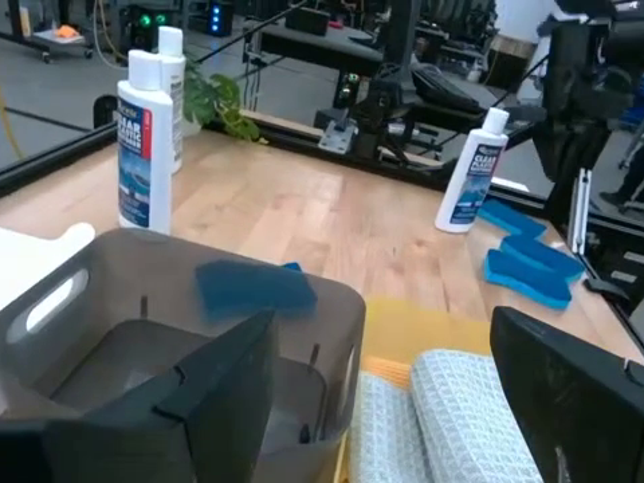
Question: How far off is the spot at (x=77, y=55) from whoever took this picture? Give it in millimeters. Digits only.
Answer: 4103

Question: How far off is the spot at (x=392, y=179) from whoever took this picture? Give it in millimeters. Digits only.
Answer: 760

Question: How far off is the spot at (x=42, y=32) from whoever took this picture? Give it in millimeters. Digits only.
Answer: 3982

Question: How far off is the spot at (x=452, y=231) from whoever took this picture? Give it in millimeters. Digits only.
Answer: 630

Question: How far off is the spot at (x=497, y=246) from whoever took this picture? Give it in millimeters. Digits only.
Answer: 625

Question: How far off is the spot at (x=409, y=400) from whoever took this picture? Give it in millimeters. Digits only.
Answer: 270

